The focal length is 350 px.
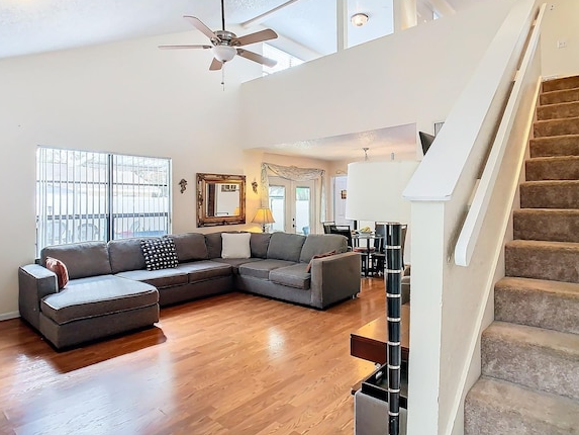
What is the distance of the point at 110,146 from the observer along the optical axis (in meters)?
5.12

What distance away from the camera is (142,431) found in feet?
7.01

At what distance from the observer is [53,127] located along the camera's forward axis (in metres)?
4.58

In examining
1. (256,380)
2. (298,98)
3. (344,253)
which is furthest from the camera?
(298,98)

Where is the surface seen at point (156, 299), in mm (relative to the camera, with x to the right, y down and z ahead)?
(-1442, 890, 3877)

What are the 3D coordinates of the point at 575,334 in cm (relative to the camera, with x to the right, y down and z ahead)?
(122, 50, 146)

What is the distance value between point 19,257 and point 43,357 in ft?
5.78

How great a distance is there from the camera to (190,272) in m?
4.83

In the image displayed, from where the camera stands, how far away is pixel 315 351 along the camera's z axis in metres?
3.19

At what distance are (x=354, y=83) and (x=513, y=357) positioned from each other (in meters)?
4.51

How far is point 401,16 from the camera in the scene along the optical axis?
15.8ft

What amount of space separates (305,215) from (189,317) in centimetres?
479

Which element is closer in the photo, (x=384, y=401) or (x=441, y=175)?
(x=441, y=175)

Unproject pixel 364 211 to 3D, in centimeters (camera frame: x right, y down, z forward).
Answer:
(28, -2, 132)

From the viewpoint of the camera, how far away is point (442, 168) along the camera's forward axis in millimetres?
1171

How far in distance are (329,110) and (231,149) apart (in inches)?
86.2

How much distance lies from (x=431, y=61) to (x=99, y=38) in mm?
4192

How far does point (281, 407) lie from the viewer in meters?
2.34

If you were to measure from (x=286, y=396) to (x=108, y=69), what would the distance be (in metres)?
4.92

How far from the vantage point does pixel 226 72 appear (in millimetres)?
6617

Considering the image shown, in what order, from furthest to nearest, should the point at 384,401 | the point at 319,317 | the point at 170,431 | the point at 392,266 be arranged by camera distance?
the point at 319,317, the point at 170,431, the point at 384,401, the point at 392,266

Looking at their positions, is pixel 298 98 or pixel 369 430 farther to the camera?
pixel 298 98

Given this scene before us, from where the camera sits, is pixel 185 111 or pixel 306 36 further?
pixel 306 36
